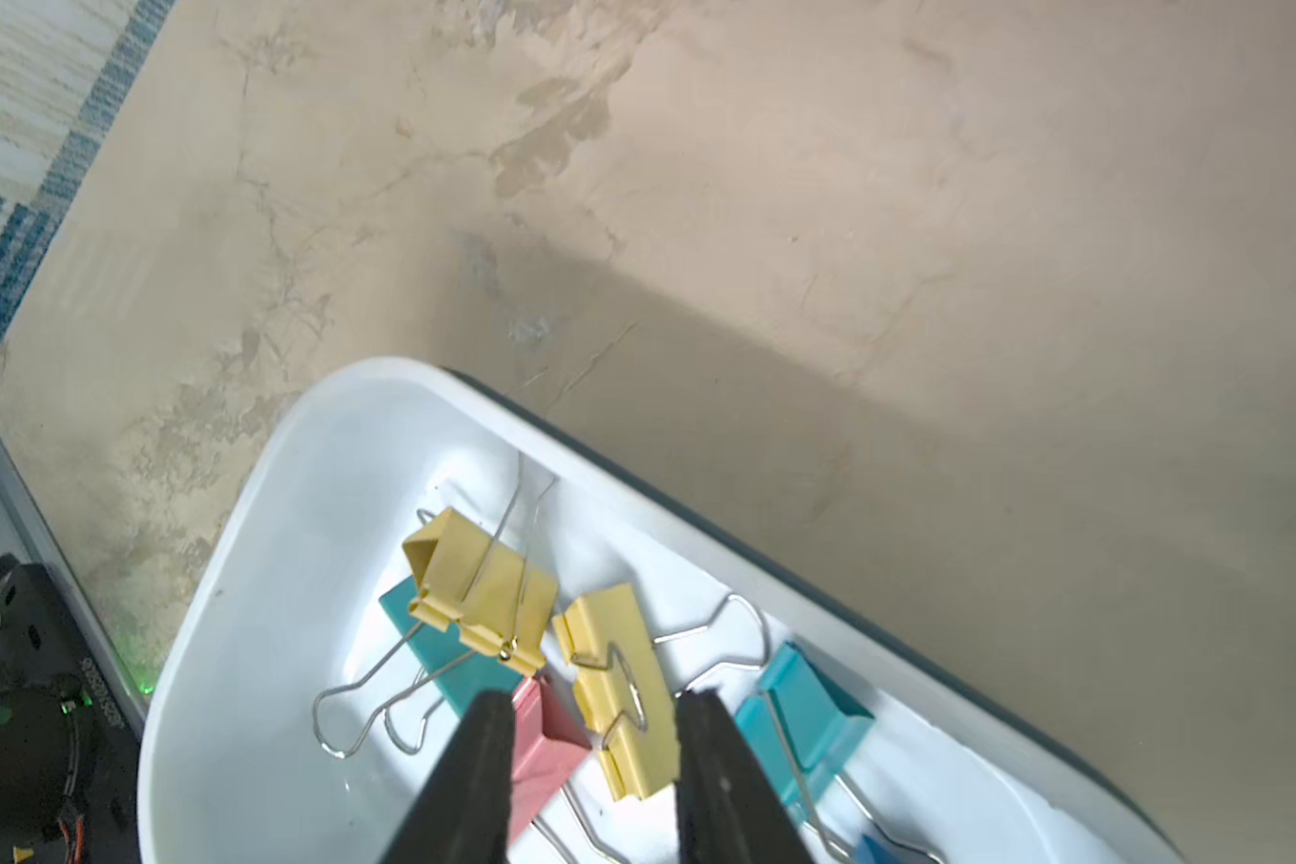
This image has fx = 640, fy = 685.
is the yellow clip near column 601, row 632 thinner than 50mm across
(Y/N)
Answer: Y
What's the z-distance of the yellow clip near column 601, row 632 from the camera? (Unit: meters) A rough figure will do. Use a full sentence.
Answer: Seen from the camera, the yellow clip near column 601, row 632 lies at a depth of 0.19m.
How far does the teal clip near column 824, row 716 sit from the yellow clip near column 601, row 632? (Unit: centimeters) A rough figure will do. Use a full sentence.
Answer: The segment joining the yellow clip near column 601, row 632 and the teal clip near column 824, row 716 has a length of 6cm.
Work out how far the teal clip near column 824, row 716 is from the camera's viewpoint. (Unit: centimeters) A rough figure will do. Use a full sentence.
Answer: The teal clip near column 824, row 716 has a depth from the camera of 16cm.
